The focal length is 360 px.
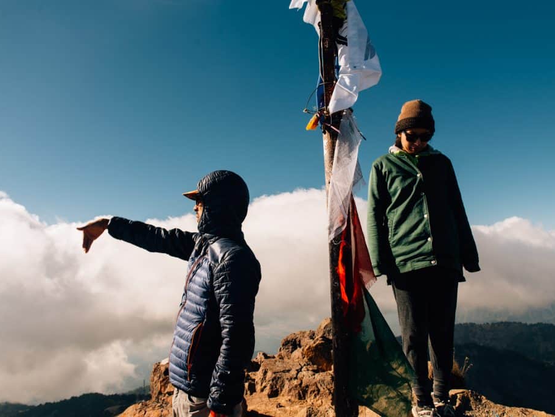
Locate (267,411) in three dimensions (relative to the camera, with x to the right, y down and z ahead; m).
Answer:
(-0.18, 3.65, 6.41)

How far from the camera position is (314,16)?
4.59 metres

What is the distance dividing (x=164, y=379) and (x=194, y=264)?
23.4 ft

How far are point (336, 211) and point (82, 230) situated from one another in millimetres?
2483

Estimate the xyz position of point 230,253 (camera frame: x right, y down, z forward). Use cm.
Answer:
(-33, 31, 249)

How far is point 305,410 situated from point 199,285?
3.80 m

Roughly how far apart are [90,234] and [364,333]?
9.33 feet

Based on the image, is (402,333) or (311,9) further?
(311,9)

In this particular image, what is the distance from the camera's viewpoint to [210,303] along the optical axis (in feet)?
8.04

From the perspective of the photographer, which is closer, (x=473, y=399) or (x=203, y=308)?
(x=203, y=308)

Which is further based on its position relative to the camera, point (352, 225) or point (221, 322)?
point (352, 225)

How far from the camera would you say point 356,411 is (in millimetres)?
3471

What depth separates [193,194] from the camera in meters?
2.96

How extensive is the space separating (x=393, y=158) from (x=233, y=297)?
213 cm

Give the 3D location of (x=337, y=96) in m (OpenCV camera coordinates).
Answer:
(0.63, -1.18, 3.77)

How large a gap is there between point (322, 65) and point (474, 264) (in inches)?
106

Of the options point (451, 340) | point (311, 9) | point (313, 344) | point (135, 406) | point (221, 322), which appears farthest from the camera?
point (313, 344)

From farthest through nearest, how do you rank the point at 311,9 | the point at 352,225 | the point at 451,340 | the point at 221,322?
1. the point at 311,9
2. the point at 352,225
3. the point at 451,340
4. the point at 221,322

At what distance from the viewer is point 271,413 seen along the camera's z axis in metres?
6.32

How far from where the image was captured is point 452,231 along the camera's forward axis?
10.5ft

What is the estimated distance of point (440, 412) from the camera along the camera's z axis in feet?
10.6

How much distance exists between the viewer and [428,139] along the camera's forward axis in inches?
135

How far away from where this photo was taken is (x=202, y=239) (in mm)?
2802
